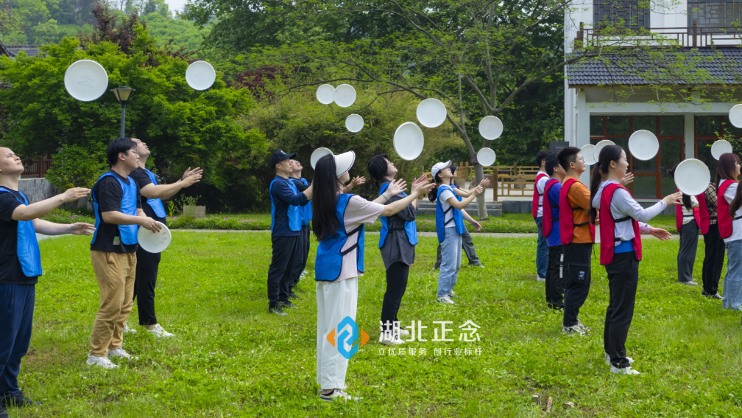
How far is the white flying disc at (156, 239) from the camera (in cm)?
557.8
